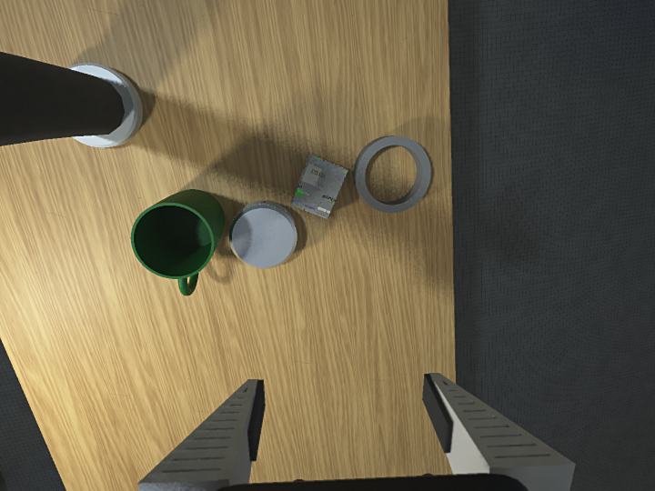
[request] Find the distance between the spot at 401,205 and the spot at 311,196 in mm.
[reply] 119
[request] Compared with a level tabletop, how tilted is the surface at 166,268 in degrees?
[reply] 90
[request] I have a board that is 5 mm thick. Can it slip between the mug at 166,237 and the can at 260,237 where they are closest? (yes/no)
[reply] yes
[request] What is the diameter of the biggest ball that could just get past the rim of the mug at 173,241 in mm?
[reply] 77
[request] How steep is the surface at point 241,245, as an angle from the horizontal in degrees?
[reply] 0
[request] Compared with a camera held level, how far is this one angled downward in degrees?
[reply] 72
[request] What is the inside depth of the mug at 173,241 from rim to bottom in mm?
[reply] 101
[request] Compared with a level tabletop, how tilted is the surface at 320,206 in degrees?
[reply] 0
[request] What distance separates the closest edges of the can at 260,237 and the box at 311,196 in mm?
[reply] 11
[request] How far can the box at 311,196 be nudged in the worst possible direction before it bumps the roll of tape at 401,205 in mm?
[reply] 12
